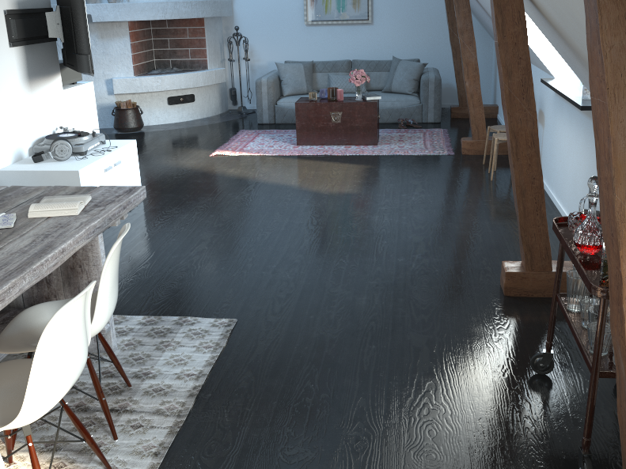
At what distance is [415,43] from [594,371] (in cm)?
829

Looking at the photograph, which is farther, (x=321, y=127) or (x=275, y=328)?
(x=321, y=127)

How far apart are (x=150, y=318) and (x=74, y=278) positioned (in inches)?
22.5

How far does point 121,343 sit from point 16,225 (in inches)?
36.1

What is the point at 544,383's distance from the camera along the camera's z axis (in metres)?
3.04

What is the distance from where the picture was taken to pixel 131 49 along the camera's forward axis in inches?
362

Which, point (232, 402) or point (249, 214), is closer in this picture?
point (232, 402)

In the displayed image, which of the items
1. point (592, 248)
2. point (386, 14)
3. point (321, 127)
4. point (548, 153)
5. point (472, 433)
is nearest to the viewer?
point (592, 248)

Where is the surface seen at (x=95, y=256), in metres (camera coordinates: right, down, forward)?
(-1.01, 0.10, 3.30)

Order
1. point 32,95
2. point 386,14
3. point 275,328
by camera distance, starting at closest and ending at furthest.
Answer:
point 275,328 → point 32,95 → point 386,14

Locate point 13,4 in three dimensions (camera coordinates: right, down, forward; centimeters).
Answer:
(-220, -169, 518)

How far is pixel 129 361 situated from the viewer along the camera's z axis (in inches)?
133

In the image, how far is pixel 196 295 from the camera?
4091 millimetres

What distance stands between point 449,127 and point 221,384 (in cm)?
626

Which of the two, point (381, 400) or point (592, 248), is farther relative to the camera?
point (381, 400)

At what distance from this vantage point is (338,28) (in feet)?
32.9

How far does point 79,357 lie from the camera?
2.30 meters

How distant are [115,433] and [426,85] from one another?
7005mm

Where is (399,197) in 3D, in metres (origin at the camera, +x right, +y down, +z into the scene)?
(0.72, -0.31, 5.85)

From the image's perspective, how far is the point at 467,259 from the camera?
14.7ft

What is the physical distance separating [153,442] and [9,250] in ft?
2.98

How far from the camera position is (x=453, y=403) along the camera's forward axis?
293 centimetres

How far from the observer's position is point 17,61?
5.25 m
